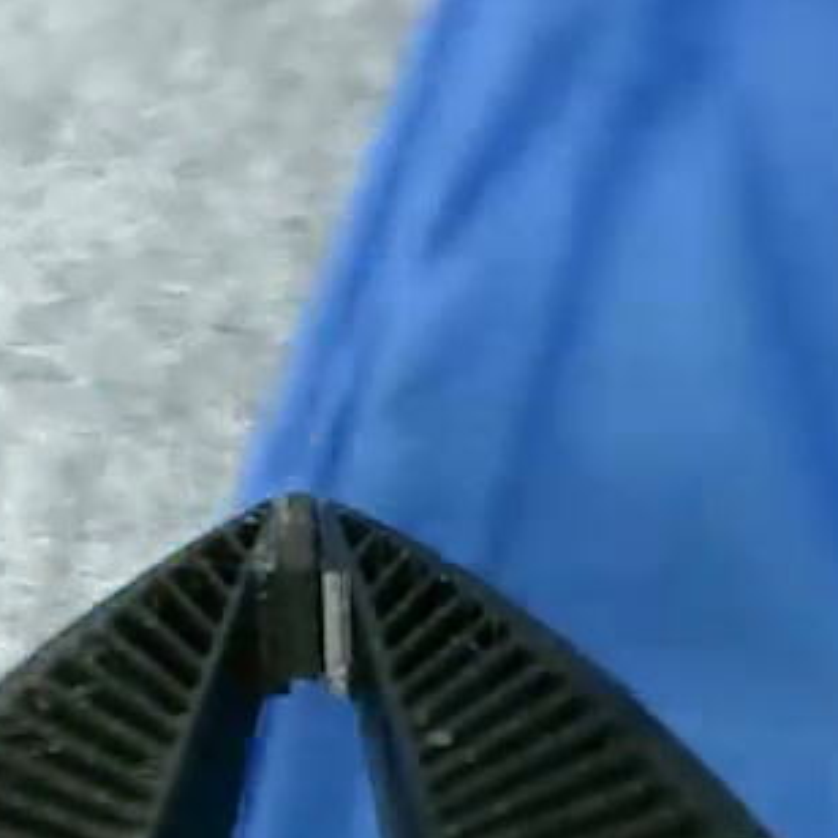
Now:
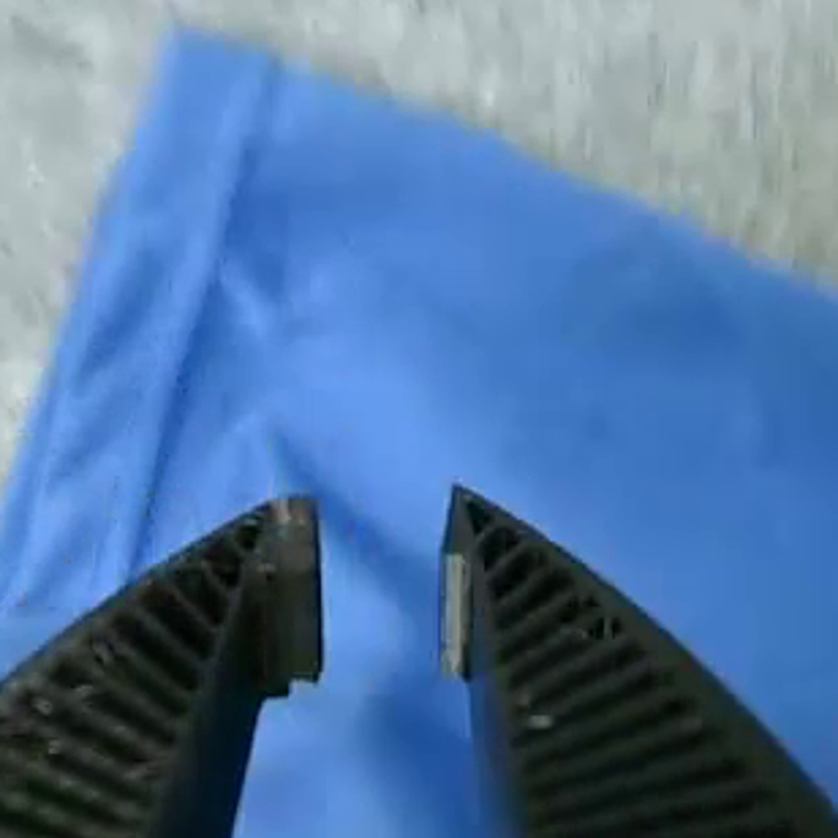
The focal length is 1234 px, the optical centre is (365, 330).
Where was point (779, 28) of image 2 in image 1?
out of view
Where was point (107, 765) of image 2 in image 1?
on the gripper
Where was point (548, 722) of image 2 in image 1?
on the gripper
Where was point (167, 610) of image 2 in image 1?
on the gripper
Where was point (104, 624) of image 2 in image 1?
on the gripper
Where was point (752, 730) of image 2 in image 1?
on the gripper
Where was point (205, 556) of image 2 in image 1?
on the gripper
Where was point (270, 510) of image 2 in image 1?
on the gripper
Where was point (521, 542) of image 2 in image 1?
on the gripper
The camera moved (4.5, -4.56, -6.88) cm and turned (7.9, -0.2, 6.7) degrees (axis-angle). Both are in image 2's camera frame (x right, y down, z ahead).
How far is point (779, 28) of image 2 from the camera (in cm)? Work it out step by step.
In image 1: out of view, so can't triangulate
Depth by eye ≈ 19.7 cm
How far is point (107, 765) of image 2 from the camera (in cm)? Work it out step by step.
In image 1: it moves with the camera, so can't triangulate
Depth by eye ≈ 8.9 cm
